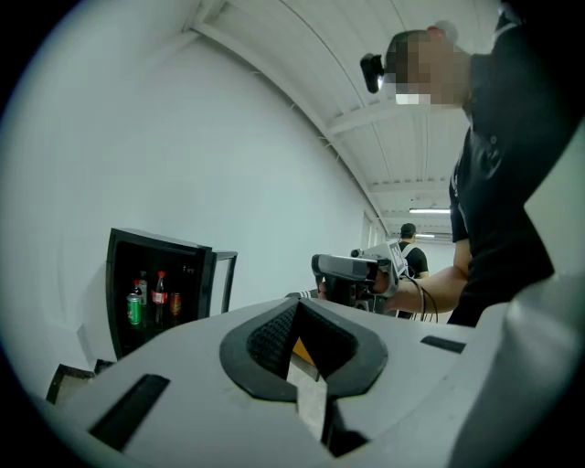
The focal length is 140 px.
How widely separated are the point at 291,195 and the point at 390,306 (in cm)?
127.7

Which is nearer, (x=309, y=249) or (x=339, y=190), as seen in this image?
(x=309, y=249)

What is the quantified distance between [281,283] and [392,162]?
2.568 m

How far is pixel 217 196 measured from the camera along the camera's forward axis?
2.816ft

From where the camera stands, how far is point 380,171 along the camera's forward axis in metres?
2.263

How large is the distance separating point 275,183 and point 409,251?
1465 millimetres

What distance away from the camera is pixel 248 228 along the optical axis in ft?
3.418

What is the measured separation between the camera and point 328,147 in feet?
6.144

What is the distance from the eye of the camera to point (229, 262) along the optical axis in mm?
785

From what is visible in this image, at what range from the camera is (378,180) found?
2.555 m

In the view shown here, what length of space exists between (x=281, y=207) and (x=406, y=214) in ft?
14.048

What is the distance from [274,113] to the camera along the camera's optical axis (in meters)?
1.144

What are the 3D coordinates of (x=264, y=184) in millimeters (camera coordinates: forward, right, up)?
(1127, -250, 412)

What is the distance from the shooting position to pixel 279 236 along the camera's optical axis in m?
1.268

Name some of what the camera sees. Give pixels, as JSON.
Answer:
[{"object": "bottle", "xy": [158, 297]}]

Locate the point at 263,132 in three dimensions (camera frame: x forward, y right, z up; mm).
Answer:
(1081, -275, 903)

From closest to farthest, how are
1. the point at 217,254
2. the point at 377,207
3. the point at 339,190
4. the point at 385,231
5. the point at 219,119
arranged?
the point at 217,254, the point at 219,119, the point at 339,190, the point at 377,207, the point at 385,231

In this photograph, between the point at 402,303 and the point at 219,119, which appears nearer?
the point at 402,303
